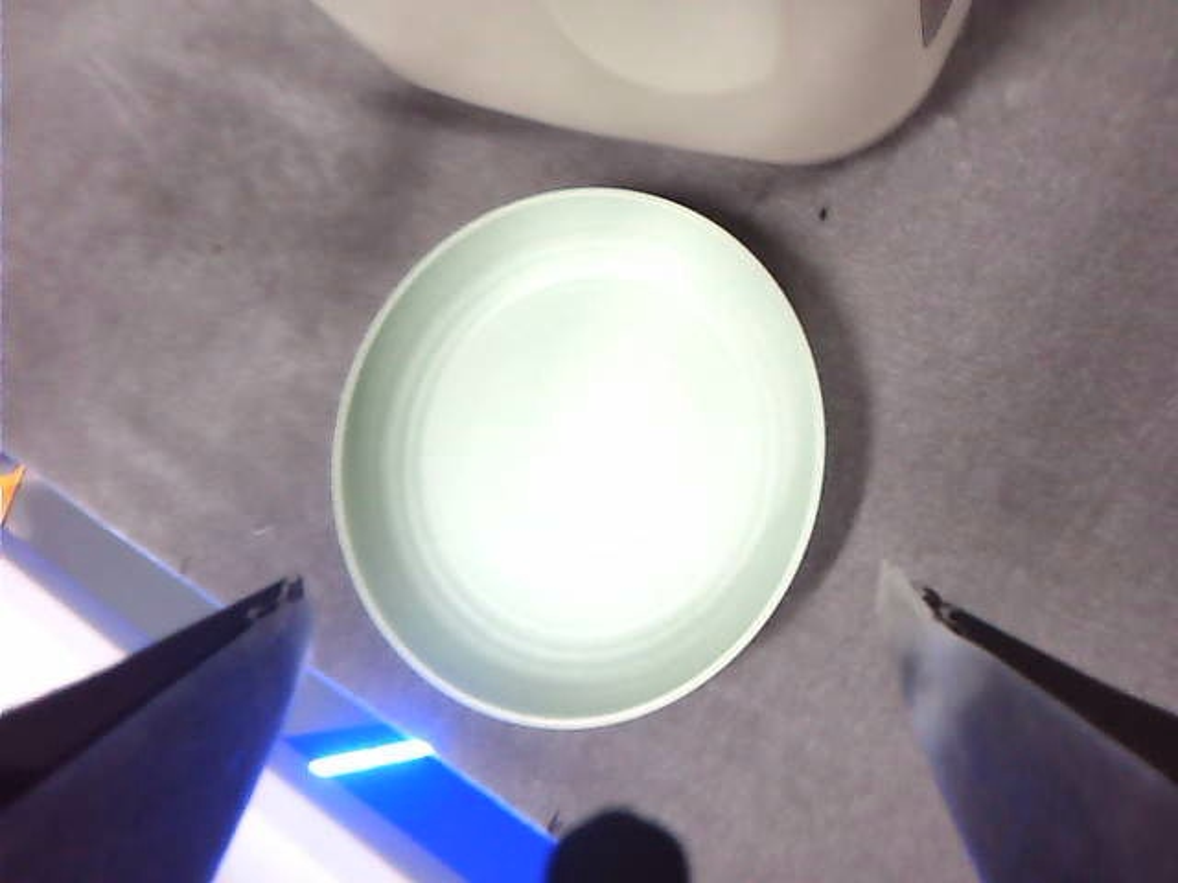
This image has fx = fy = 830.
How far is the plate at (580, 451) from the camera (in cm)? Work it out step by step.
True size ≈ 20.0 cm
Edge pixels: (578, 188), (578, 727)
Size in pixels = 727 − 188 = 539 px
Depth = focal length × true size / size in pixels = 830 × 20.0 / 539 = 30.8 cm
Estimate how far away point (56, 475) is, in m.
0.445
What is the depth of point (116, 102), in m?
0.469
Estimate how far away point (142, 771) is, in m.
0.082
